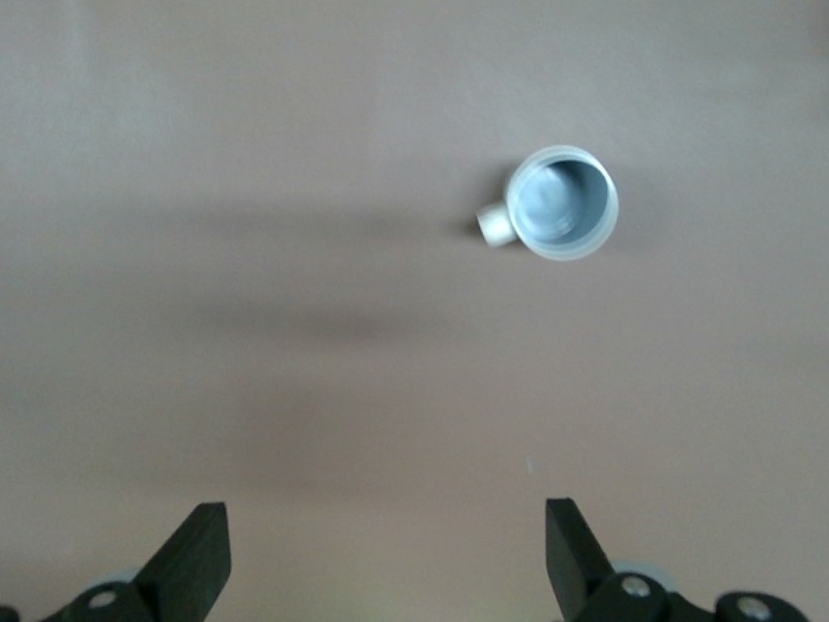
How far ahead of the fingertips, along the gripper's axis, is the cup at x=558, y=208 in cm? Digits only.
36.4
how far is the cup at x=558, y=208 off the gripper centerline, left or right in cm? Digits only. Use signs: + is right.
14.2
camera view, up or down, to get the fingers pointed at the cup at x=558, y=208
up
